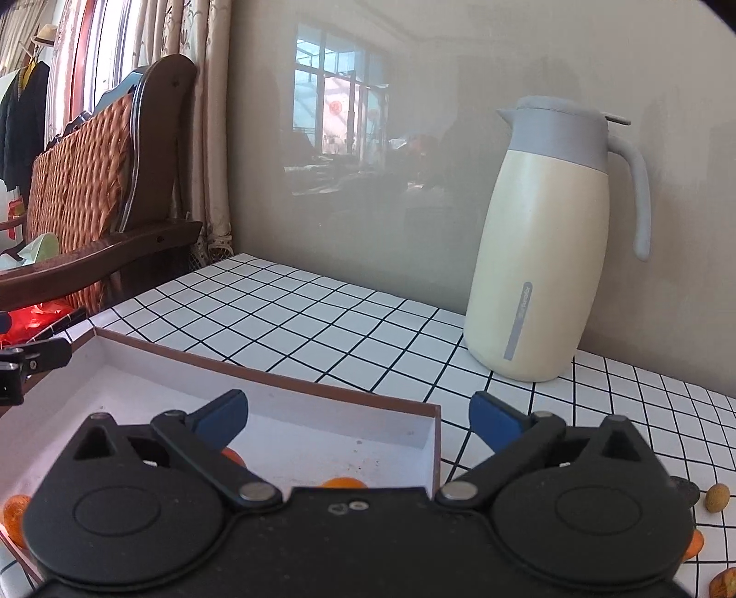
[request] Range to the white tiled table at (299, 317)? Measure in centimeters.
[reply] 41.2 centimeters.
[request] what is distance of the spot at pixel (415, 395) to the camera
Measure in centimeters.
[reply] 29.9 centimeters.
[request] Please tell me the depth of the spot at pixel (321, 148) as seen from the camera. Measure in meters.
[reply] 0.490 meters.
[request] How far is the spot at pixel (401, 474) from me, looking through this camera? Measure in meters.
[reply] 0.219 meters.
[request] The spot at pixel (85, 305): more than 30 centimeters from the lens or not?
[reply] Yes.
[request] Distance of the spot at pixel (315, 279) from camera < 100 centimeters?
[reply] Yes.
